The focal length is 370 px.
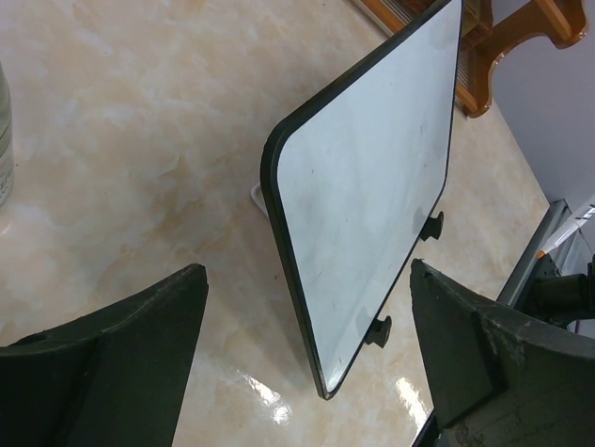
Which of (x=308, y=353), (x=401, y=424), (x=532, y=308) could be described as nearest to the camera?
(x=308, y=353)

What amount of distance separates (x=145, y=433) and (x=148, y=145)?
216 mm

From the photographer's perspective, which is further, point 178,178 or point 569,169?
point 569,169

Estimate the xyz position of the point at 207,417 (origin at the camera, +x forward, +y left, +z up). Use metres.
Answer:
(0.235, 0.058, -0.124)

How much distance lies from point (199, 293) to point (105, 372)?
60 millimetres

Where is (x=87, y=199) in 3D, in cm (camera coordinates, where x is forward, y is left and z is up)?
(23.2, 13.2, 1.5)

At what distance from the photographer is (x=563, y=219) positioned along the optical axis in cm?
71.0

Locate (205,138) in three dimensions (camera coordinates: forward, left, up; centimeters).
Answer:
(29.5, 7.4, 6.8)

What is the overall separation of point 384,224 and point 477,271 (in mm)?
264

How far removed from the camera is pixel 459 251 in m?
0.46

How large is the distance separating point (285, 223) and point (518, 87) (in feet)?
2.38

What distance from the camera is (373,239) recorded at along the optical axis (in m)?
0.26

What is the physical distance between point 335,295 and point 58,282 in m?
0.16

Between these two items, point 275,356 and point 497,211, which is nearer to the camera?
point 275,356

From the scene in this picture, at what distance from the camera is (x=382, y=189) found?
0.25 meters

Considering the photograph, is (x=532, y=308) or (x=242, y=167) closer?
(x=242, y=167)

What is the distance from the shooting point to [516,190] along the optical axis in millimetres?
620

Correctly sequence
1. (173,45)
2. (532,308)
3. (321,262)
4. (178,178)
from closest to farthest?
(321,262) < (178,178) < (173,45) < (532,308)

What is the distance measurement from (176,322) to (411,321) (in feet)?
1.01

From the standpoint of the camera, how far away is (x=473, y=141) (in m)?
0.57

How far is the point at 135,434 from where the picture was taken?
88mm

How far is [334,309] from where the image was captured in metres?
0.23

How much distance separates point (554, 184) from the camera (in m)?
0.73
